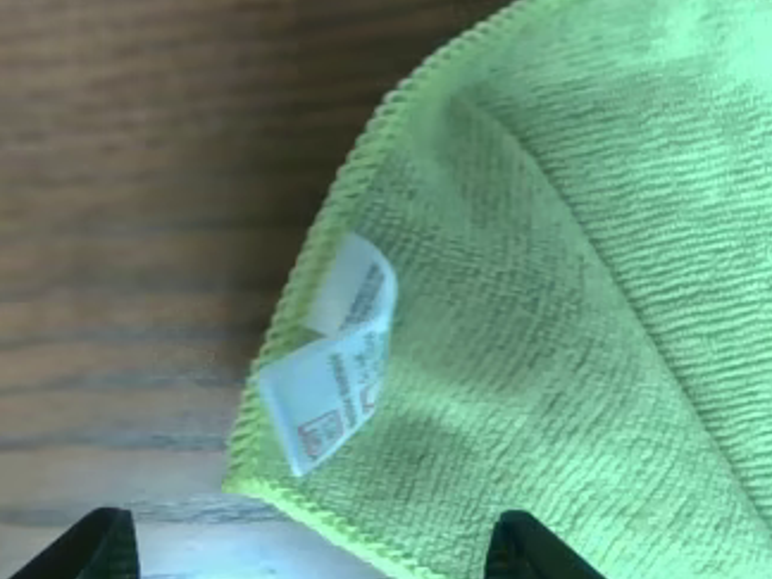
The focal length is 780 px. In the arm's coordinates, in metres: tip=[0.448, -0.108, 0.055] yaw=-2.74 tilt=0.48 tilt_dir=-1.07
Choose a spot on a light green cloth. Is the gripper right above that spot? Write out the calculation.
Light green cloth: pixel (696, 189)
Spot straight below the gripper: (311, 464)
Offset right in the picture ≈ 0.074 m
Offset up in the picture ≈ 0.052 m
Picture right, in the arm's axes = (cos(yaw), sin(yaw)) = (cos(-2.74), sin(-2.74)) = (-0.920, -0.391)
Picture up, in the arm's axes = (-sin(yaw), cos(yaw)) = (0.391, -0.920)
Move = offset right × picture right + offset up × picture up = 0.074 × (-0.920, -0.391) + 0.052 × (0.391, -0.920) = (-0.048, -0.077) m
New position = tip + move = (0.448, -0.108) + (-0.048, -0.077) = (0.400, -0.185) m
Length of the move = √((-0.048)² + (-0.077)²) = 0.091 m
Lined up (within 0.02 m)? 0.091 ≥ 0.02, so no
